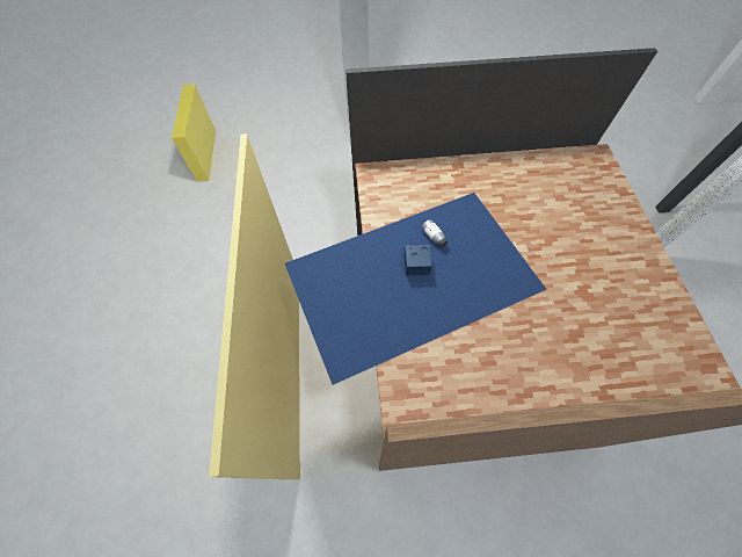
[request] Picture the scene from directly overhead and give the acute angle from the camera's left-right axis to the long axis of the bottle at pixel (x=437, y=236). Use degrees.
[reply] Roughly 58 degrees
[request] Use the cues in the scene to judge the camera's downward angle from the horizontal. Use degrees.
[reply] Roughly 62 degrees
